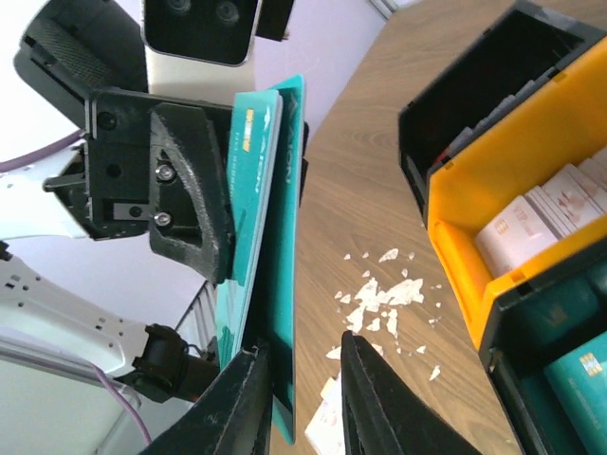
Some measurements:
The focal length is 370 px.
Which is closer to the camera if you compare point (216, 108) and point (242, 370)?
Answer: Point (242, 370)
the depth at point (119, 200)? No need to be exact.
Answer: 17 centimetres
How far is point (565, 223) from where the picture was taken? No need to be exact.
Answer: 26 centimetres
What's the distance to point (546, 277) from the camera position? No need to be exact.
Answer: 19 centimetres
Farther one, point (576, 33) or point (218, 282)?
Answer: Point (576, 33)
